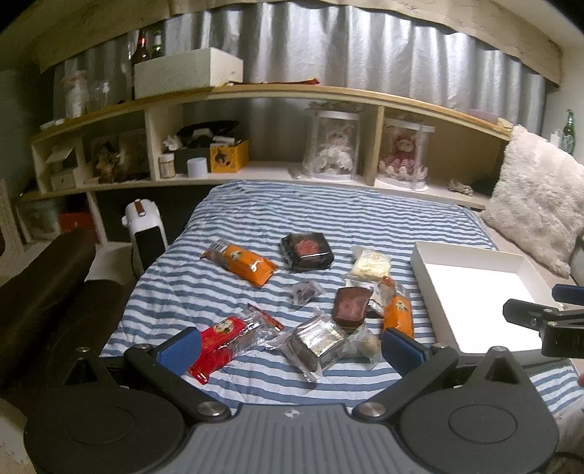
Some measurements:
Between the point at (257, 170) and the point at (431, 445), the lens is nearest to the point at (431, 445).
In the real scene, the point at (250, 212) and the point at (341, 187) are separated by 315 mm, point to point.
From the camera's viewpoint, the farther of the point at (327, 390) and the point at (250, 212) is the point at (250, 212).
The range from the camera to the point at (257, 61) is 813 mm.
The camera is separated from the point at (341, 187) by 774 mm.
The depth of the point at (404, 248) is 549 mm.
